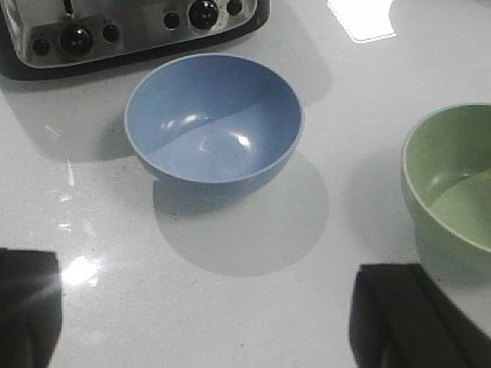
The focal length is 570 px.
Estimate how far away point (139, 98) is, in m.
0.449
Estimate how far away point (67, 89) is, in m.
0.532
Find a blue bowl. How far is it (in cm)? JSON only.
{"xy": [212, 119], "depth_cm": 49.1}
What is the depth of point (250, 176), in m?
0.390
